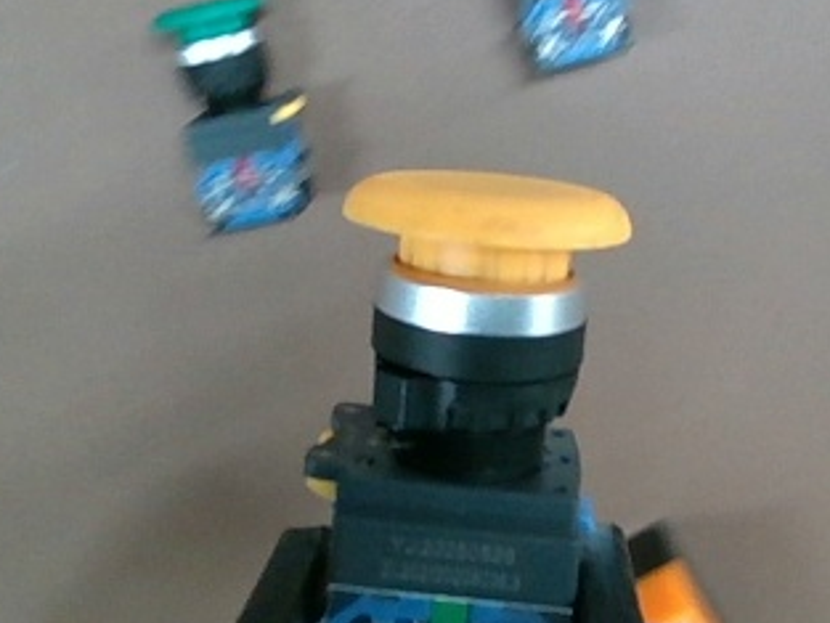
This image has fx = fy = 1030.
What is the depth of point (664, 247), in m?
0.389
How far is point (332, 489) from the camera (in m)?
0.141
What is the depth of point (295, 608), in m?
0.134
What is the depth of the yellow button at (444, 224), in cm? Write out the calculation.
Actual size ≈ 3.7 cm
Opposite edges: (347, 215), (621, 242)
Apparent size = √((621 - 347)² + (242 - 215)²) = 275 px
Depth = focal length × actual size / apparent size = 1030 × 3.7 / 275 = 13.9 cm
